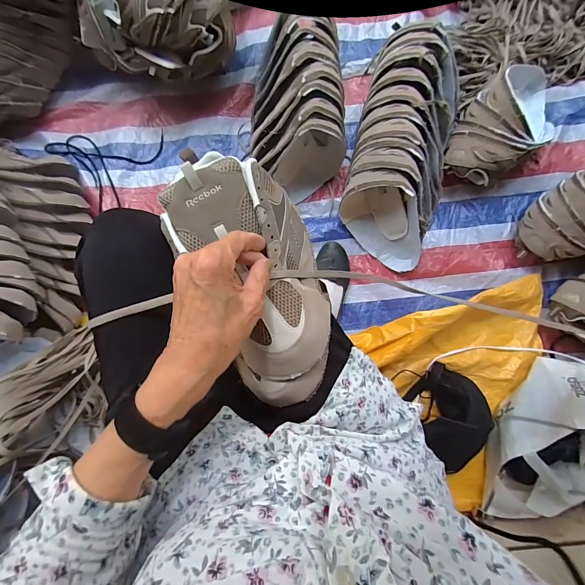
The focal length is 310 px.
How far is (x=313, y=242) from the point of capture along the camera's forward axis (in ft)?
2.655

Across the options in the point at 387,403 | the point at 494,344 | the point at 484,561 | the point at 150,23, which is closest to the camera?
the point at 484,561

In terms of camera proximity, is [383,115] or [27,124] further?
[27,124]

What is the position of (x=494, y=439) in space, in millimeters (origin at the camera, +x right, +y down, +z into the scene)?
(463, 337, 705)

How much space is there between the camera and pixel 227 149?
82.5 centimetres

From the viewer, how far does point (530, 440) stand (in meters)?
0.601

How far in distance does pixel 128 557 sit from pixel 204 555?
0.363ft

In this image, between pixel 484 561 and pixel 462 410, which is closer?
pixel 484 561

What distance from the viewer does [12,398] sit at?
0.463 m

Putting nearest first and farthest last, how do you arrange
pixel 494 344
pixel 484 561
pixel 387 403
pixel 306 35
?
pixel 484 561 → pixel 387 403 → pixel 306 35 → pixel 494 344

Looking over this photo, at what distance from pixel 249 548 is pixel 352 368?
0.195m

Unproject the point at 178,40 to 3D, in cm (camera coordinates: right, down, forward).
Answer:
(-24.0, -53.1, 64.7)

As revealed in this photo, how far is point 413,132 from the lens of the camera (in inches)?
25.65

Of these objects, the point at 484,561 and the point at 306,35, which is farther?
the point at 306,35

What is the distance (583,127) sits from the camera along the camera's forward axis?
816 mm

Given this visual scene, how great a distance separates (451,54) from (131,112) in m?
0.811

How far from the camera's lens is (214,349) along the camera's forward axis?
0.226 m

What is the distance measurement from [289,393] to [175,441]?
0.440 ft

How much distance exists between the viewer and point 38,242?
2.381 ft

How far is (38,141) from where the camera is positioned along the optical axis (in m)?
0.820

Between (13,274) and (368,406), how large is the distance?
0.667 m

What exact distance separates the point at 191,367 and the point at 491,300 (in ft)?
2.275

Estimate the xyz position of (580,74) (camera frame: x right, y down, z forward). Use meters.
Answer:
(0.761, -0.575, 0.812)
